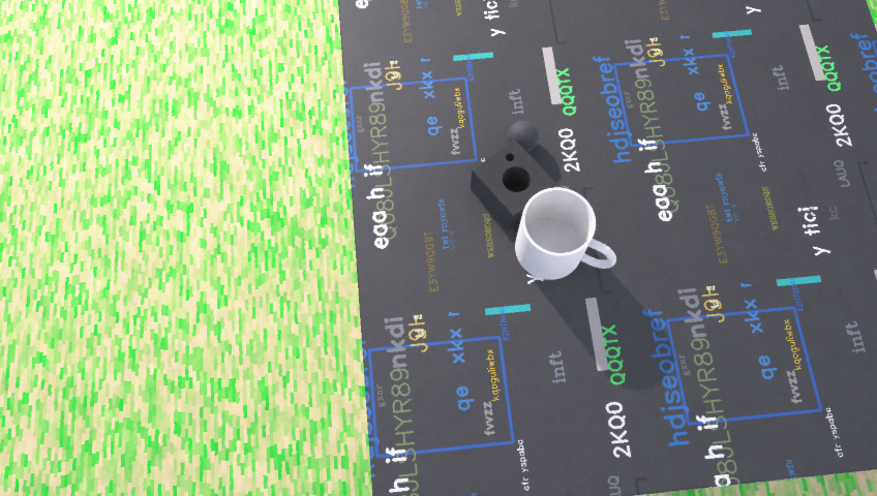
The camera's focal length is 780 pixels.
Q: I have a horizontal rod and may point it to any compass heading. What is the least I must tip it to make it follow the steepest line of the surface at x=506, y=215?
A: 89 degrees.
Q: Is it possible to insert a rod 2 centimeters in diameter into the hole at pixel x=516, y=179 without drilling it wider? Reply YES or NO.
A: YES.
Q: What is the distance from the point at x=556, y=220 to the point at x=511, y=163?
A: 9 centimeters.
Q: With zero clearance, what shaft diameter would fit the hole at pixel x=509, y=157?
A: 1 centimeter.
